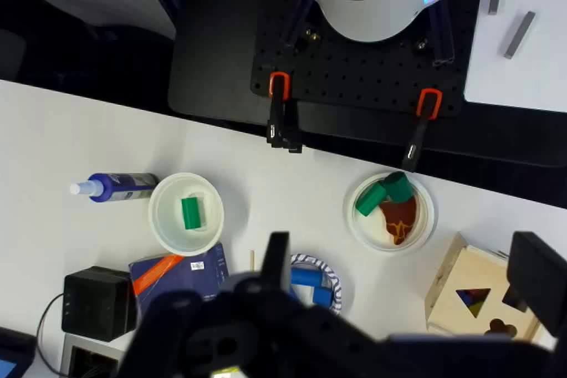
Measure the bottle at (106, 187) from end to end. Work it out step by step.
True size ~ 15.3 cm
Endpoints: (70, 187), (153, 187)
Apparent size = 153 - 70 = 83 px
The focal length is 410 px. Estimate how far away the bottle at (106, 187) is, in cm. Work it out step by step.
Depth = focal length * true size / apparent size = 410 * 15.3 / 83 = 75.6 cm
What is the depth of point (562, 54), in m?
0.63
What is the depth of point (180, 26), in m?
0.76
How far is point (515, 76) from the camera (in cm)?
64.8
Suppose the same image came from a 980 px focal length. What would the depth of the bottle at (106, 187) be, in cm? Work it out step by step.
Depth = focal length * true size / apparent size = 980 * 15.3 / 83 = 180.7 cm
